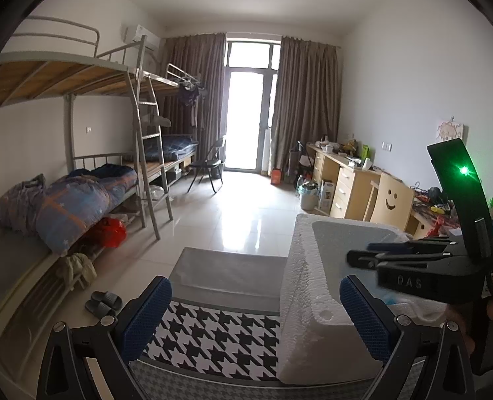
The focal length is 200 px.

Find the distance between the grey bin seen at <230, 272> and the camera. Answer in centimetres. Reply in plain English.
Around 35.8 cm.

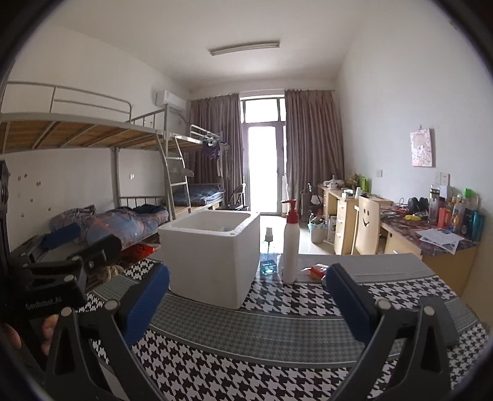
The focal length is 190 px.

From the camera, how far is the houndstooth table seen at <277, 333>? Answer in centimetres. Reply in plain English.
24.5 cm.

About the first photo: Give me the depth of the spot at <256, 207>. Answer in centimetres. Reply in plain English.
Roughly 237.1 cm from the viewpoint.

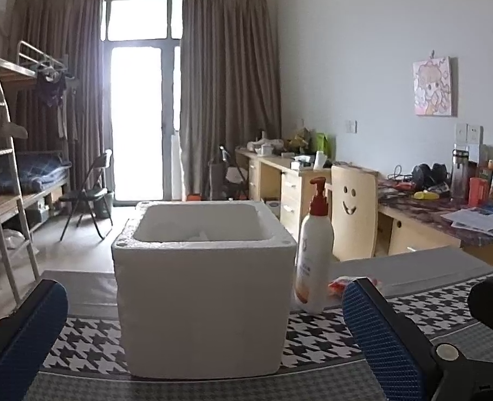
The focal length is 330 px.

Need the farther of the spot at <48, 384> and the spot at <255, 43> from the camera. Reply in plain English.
I think the spot at <255, 43>.

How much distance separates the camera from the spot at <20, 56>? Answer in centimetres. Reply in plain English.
I'd estimate 188.4 cm.

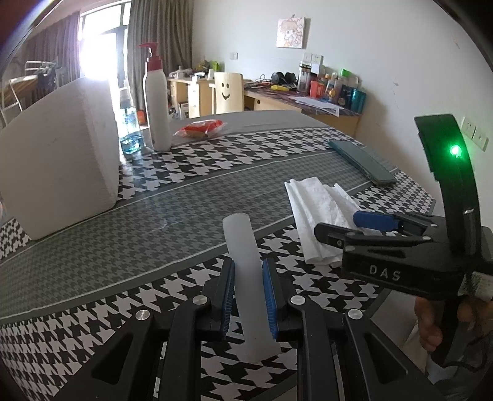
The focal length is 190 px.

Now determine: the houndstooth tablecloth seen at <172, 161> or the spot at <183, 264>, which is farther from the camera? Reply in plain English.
Probably the houndstooth tablecloth seen at <172, 161>.

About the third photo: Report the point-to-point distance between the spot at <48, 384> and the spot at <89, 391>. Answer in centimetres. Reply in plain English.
It comes to 4.6 cm.

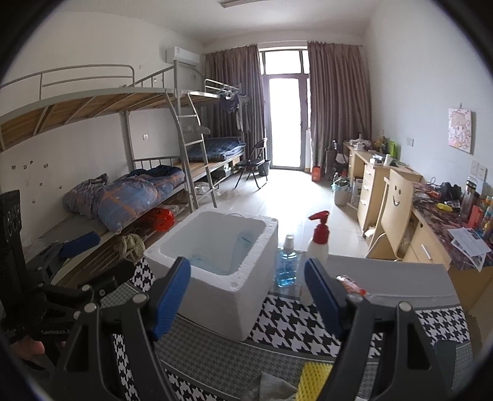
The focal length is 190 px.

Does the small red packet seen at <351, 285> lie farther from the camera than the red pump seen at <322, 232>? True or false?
true

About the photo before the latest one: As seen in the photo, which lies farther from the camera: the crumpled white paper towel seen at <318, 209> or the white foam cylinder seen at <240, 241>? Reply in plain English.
The crumpled white paper towel is deeper.

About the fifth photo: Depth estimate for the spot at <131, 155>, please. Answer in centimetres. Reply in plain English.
205.7 cm, roughly.

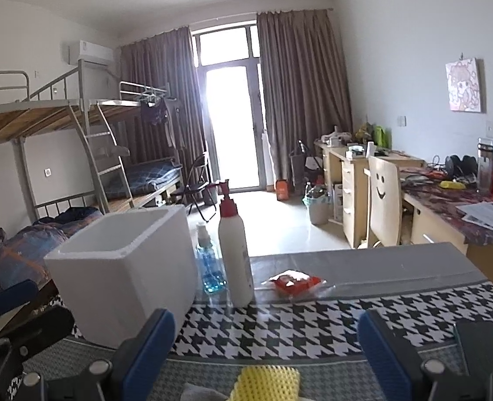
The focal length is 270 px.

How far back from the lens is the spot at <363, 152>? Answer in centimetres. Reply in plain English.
166.5 cm from the camera.

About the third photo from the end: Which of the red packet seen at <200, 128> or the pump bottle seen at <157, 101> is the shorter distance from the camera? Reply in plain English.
The nearer one is the pump bottle.

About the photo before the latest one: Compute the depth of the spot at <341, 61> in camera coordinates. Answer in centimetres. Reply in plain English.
It's 219.8 cm away.

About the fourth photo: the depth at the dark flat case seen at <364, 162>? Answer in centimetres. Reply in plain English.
The depth is 29.6 cm.

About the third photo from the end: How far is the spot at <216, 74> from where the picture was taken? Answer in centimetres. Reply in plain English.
Maybe 95.8 cm.

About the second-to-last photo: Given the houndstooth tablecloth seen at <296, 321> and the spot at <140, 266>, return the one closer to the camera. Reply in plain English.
That would be the houndstooth tablecloth seen at <296, 321>.

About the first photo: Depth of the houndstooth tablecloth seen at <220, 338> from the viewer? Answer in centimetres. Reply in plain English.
Estimated at 22.7 cm.

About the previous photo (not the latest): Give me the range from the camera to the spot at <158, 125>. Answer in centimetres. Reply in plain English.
It's roughly 244.2 cm from the lens.

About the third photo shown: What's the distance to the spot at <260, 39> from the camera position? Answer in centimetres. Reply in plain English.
The camera is 346.7 cm from the spot at <260, 39>.

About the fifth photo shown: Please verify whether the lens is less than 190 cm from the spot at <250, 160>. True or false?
false

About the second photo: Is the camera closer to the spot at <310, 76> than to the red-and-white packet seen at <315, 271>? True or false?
false

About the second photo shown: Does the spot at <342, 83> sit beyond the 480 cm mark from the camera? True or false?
false

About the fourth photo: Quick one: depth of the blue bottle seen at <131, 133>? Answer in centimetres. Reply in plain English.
I'd say 26.0 cm.

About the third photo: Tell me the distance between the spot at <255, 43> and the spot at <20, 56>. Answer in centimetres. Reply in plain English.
Just about 247.6 cm.

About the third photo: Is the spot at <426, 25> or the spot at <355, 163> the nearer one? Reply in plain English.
The spot at <426, 25> is nearer the lens.

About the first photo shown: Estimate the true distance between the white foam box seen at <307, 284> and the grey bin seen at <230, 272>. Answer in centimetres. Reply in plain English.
Around 23.2 cm.

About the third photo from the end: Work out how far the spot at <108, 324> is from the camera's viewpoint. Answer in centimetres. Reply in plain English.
About 9.7 cm from the camera.

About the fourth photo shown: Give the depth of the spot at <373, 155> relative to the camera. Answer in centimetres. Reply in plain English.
Roughly 35.3 cm.

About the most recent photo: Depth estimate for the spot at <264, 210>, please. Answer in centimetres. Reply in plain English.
Roughly 301.2 cm from the viewpoint.

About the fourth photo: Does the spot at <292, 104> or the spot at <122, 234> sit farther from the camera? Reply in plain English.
It would be the spot at <292, 104>.

